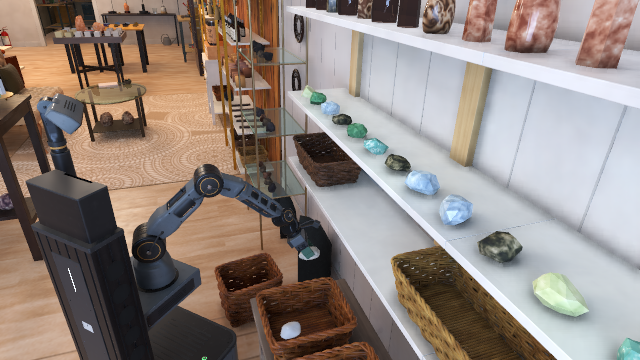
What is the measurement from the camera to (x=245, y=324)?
210.2 centimetres

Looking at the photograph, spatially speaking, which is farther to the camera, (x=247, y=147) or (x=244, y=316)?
(x=247, y=147)

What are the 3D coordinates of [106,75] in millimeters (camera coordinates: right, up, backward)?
(-3986, 1951, -7353)

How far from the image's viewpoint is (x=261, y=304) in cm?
142.0

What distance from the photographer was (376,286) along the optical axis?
1107 mm

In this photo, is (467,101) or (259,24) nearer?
(467,101)

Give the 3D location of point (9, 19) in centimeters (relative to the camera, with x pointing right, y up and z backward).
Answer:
(-768.4, 397.2, -974.6)

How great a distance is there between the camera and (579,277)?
0.672 metres

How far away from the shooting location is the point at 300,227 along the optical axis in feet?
5.207

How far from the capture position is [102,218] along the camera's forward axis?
109.4cm

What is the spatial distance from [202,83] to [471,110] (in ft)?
21.691

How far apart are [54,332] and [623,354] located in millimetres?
2390

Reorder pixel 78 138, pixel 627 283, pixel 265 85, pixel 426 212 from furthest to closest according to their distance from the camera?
1. pixel 78 138
2. pixel 265 85
3. pixel 426 212
4. pixel 627 283

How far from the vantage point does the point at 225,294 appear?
1.964 meters

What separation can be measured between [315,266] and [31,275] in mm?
1758

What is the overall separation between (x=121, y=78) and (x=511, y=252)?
7.269 meters

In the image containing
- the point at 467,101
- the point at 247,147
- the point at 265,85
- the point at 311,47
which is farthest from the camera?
the point at 247,147

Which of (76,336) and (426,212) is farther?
(76,336)

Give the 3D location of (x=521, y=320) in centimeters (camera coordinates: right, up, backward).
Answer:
(30.6, -21.4, -59.9)

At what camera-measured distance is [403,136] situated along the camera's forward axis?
127.6 cm

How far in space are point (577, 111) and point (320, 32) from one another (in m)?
1.540

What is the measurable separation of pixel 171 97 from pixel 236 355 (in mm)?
5168

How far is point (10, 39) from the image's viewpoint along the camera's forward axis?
9.923 metres
